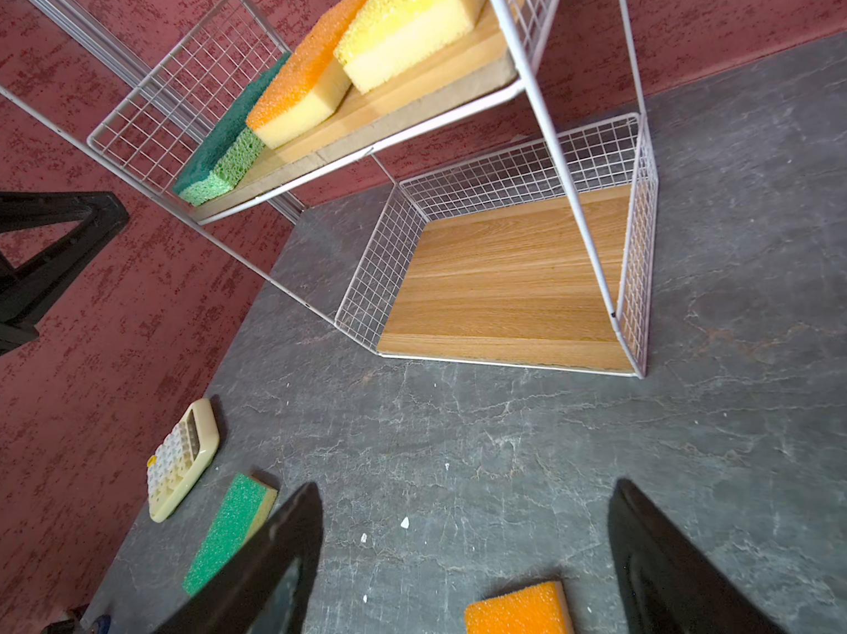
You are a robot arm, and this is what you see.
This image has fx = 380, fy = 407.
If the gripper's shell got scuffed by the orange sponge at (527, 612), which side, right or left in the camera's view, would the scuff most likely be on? right
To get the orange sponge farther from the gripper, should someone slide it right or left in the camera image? right
